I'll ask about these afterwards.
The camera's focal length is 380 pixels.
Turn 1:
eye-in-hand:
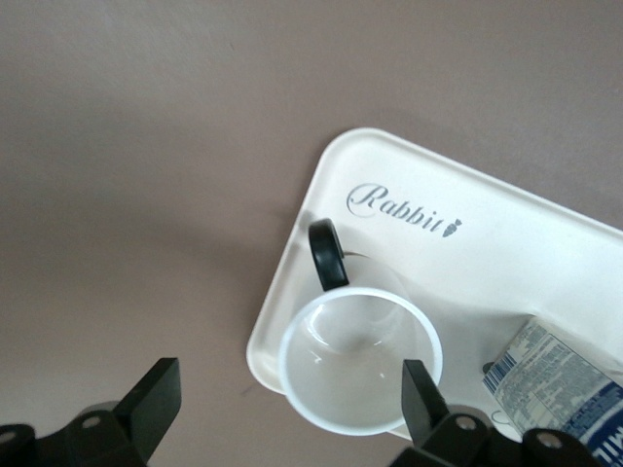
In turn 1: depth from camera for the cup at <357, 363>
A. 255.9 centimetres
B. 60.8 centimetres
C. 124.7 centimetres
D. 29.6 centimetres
D
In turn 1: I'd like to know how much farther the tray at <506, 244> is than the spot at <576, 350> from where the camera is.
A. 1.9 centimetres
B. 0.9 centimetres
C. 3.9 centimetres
C
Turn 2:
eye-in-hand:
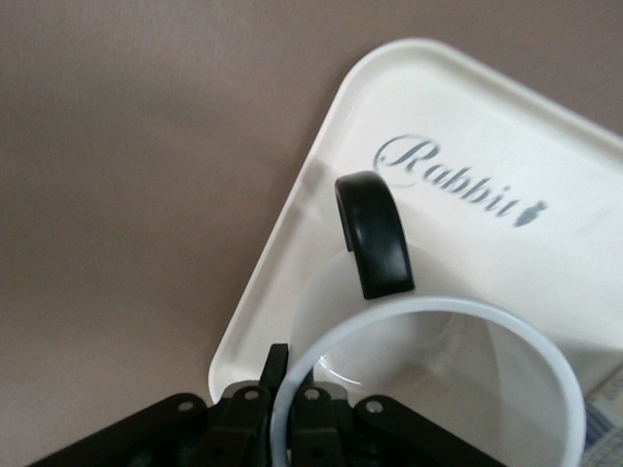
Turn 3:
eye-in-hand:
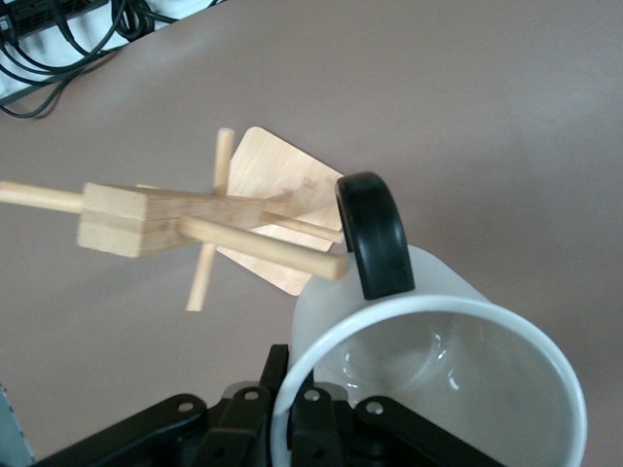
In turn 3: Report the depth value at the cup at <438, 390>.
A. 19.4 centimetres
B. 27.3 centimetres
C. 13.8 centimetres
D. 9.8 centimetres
A
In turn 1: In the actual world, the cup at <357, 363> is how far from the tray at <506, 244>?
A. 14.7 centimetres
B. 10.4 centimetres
A
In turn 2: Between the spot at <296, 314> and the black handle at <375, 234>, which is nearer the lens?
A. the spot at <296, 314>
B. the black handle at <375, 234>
B
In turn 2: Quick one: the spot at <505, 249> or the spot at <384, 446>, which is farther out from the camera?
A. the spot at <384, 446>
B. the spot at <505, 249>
B
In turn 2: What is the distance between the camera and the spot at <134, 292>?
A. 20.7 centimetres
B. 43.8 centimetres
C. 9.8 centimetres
A
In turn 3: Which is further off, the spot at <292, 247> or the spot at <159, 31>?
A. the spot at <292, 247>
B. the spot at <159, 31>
B
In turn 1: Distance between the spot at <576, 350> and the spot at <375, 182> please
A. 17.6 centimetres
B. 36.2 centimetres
A
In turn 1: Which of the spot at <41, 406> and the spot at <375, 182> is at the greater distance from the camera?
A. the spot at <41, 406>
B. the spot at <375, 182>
A
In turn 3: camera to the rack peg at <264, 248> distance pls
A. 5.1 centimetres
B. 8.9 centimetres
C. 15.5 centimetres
C
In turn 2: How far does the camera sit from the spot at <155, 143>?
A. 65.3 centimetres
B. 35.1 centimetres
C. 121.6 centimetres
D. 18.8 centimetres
D
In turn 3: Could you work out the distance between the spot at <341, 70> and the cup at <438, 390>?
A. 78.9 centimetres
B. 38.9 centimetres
B
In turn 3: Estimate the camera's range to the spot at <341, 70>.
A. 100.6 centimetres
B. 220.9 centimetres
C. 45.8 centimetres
C
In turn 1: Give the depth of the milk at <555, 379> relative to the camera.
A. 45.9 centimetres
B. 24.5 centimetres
B
